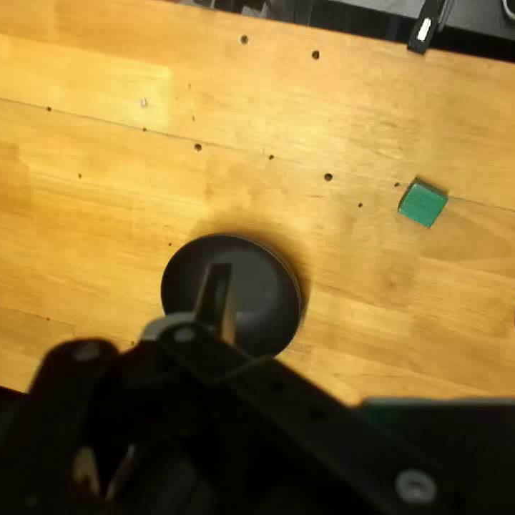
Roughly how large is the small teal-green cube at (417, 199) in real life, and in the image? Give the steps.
Actual span: about 4.2 cm
Edge pixels: (405, 193), (440, 212)
Span in the image = sqrt((440 - 405)^2 + (212 - 193)^2) = 40 px
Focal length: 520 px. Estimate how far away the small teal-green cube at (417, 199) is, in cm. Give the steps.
Depth = focal length * actual span / span in the image = 520 * 4.2 / 40 = 54.6 cm
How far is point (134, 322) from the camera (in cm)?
72.3
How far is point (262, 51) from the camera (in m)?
0.567
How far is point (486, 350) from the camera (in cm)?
61.6
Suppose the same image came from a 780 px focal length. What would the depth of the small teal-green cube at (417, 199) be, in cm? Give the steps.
Depth = focal length * actual span / span in the image = 780 * 4.2 / 40 = 81.9 cm
